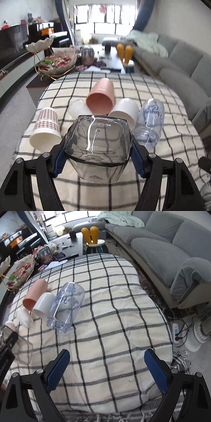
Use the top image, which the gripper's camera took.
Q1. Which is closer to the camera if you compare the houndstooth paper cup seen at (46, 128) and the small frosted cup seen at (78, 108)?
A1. the houndstooth paper cup

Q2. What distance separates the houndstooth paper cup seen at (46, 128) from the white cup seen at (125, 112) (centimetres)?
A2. around 16.3 cm

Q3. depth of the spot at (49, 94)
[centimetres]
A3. around 33.4 cm

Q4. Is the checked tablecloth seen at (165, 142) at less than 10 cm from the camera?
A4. no

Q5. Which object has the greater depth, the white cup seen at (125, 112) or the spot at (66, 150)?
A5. the white cup seen at (125, 112)

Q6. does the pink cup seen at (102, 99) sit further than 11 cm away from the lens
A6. yes

